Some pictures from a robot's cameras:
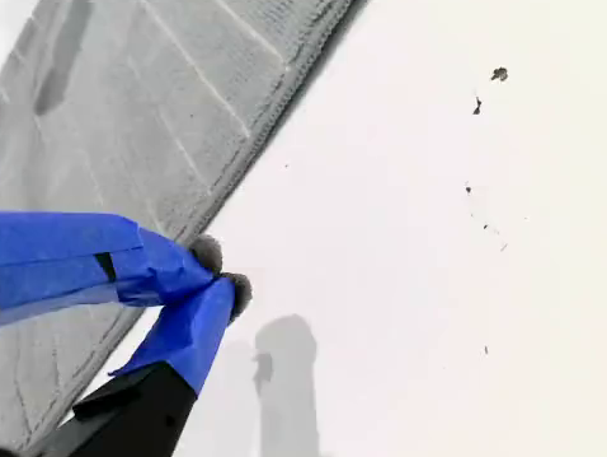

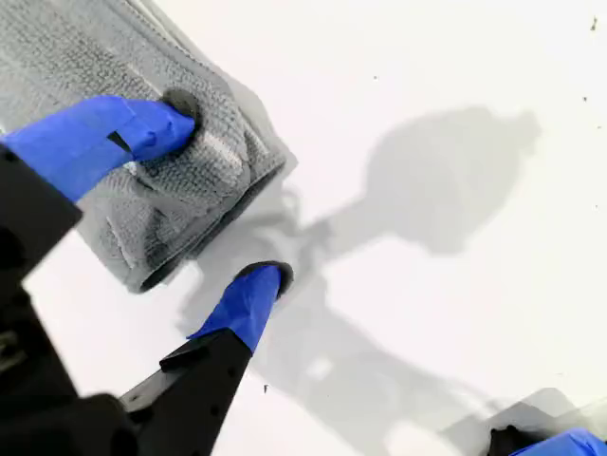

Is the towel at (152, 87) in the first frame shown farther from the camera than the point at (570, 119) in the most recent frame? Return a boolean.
true
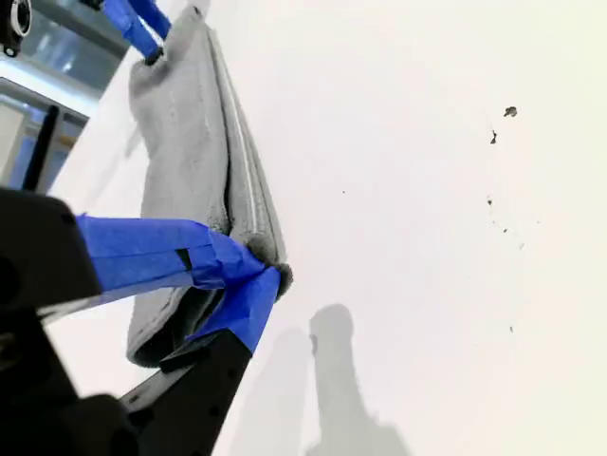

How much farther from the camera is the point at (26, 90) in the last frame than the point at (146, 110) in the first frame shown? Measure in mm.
2026 millimetres
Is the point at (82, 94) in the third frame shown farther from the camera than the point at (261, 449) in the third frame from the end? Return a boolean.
true
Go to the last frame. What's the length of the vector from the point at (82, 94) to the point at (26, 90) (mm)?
roughly 272 millimetres
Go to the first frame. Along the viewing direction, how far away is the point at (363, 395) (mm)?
roughly 134 millimetres
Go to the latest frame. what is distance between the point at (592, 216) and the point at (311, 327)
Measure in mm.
roughly 96 millimetres
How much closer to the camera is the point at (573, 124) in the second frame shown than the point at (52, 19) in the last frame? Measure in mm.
2109 millimetres
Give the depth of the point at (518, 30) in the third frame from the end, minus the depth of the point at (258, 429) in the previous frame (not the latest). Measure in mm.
-91 millimetres
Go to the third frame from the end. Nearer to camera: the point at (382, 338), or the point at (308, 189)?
the point at (382, 338)
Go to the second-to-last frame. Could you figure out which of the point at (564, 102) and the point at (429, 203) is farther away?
the point at (429, 203)
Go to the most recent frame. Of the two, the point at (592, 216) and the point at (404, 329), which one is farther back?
the point at (404, 329)
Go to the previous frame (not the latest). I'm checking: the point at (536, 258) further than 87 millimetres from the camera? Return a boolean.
true
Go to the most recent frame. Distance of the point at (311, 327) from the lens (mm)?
roughly 158 millimetres
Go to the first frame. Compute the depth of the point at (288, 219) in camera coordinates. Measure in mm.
roughly 168 millimetres
